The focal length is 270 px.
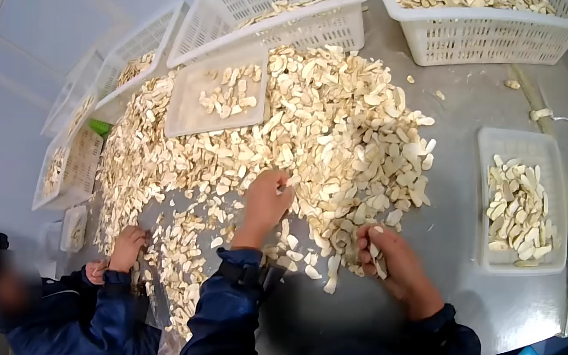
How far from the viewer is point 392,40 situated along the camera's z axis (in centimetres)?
59.4

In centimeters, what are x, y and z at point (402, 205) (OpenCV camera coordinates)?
(21.4, 4.9, 44.4)

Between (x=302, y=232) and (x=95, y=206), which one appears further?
(x=95, y=206)

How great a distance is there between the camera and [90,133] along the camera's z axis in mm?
994

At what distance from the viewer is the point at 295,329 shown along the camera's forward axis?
1.398 ft

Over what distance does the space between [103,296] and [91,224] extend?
0.51m

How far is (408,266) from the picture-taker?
332 mm

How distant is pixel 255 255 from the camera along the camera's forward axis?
0.42 metres

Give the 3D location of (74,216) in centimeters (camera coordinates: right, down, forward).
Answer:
(-100.6, 17.9, 97.1)

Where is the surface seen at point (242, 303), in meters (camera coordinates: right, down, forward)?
(-0.063, 0.196, 0.376)

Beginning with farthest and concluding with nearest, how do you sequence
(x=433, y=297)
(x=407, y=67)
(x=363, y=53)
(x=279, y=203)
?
(x=363, y=53)
(x=407, y=67)
(x=279, y=203)
(x=433, y=297)

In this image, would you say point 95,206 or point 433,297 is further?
point 95,206

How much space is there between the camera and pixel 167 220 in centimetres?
67.6

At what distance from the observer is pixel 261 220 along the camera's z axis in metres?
0.44

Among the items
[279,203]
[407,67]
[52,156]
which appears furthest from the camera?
[52,156]

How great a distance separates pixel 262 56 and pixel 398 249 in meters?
0.50

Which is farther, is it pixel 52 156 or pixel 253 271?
pixel 52 156

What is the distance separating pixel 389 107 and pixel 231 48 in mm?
406

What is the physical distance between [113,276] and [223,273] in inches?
15.48

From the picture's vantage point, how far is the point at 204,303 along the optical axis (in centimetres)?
37.4

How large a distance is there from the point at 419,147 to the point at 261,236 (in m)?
0.34

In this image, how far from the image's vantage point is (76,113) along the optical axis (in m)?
0.86

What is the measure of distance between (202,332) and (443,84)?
2.189ft
